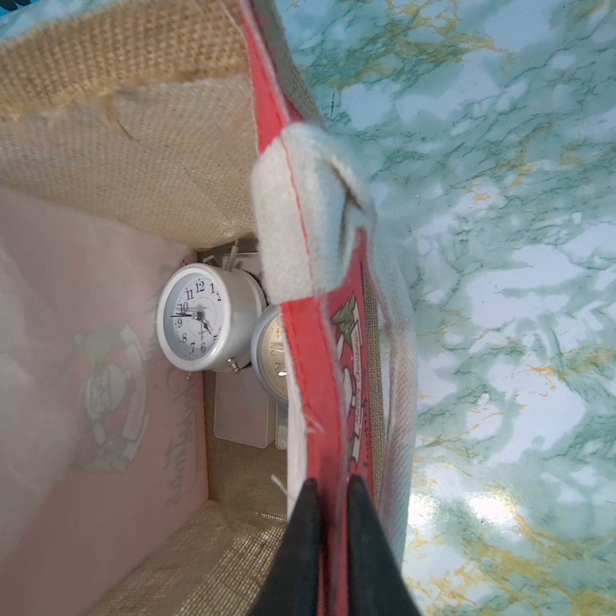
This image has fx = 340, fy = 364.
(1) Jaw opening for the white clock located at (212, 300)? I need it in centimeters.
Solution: 7.6 centimeters.
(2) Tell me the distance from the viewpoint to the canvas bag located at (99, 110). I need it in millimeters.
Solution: 121 millimeters.
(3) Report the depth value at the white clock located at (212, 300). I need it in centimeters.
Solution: 25.8 centimeters.
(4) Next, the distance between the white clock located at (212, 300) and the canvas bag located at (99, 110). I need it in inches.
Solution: 5.9 inches.
